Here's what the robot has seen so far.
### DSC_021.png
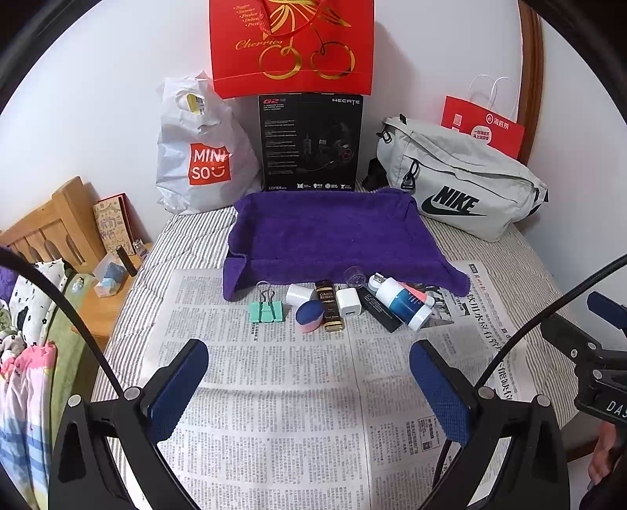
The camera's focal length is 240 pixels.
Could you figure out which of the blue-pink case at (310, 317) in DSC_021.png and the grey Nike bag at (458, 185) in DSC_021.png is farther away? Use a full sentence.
Of the blue-pink case at (310, 317) in DSC_021.png and the grey Nike bag at (458, 185) in DSC_021.png, the one sitting further away is the grey Nike bag.
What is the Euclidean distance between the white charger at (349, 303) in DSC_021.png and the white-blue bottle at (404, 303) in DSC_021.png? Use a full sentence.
distance from the white charger at (349, 303) in DSC_021.png to the white-blue bottle at (404, 303) in DSC_021.png is roughly 7.0 centimeters
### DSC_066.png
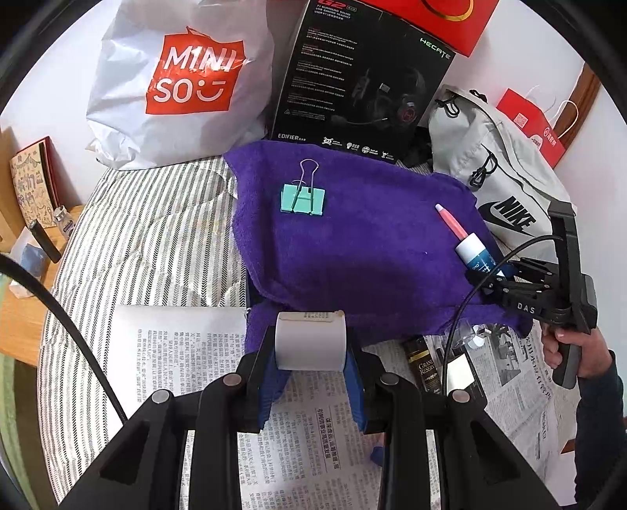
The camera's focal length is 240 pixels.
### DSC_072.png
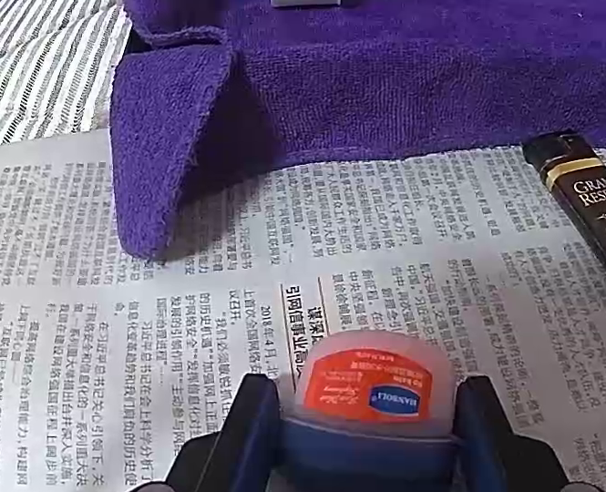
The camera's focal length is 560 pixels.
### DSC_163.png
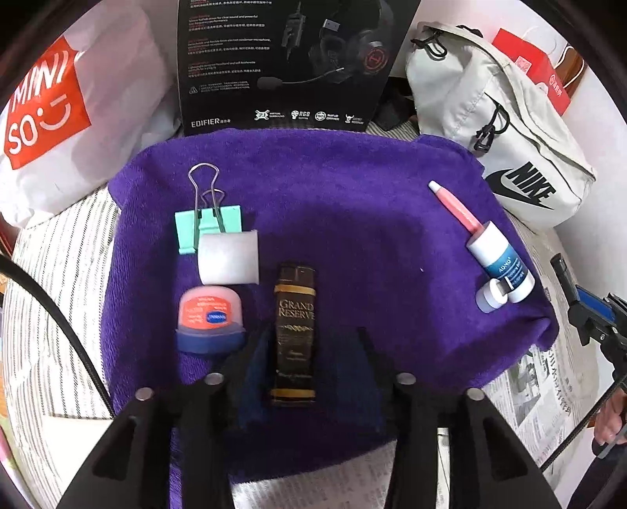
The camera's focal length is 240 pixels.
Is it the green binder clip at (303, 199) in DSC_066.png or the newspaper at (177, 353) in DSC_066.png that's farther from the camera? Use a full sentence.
When the green binder clip at (303, 199) in DSC_066.png and the newspaper at (177, 353) in DSC_066.png are compared by camera distance, the farther is the green binder clip.
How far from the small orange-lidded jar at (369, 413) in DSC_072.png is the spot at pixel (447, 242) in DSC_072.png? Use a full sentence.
From the spot at pixel (447, 242) in DSC_072.png to the small orange-lidded jar at (369, 413) in DSC_072.png it is 6.6 centimeters.
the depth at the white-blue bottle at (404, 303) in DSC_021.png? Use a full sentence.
From where the picture was taken, the white-blue bottle at (404, 303) in DSC_021.png is about 28.2 centimeters away.
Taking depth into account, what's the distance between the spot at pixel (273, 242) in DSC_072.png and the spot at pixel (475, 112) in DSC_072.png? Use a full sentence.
The Euclidean distance from the spot at pixel (273, 242) in DSC_072.png to the spot at pixel (475, 112) in DSC_072.png measures 7.4 centimeters.
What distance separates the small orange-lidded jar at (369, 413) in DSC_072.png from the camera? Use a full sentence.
Looking through the camera, the small orange-lidded jar at (369, 413) in DSC_072.png is about 10.4 centimeters away.
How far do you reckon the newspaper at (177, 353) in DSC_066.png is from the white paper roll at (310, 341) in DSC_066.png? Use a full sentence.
distance from the newspaper at (177, 353) in DSC_066.png to the white paper roll at (310, 341) in DSC_066.png is roughly 10.1 centimeters
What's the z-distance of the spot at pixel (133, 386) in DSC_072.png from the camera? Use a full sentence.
In camera coordinates, the spot at pixel (133, 386) in DSC_072.png has a depth of 12.9 centimeters.
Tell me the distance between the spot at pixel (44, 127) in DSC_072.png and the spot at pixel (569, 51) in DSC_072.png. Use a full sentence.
Measured in 3D, the distance from the spot at pixel (44, 127) in DSC_072.png to the spot at pixel (569, 51) in DSC_072.png is 19.6 centimeters.
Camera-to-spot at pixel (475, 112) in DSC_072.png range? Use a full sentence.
As far as I can tell, the spot at pixel (475, 112) in DSC_072.png is 16.4 centimeters from the camera.
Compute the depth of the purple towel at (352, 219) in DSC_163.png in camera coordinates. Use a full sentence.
The estimated depth of the purple towel at (352, 219) in DSC_163.png from the camera is 17.4 centimeters.
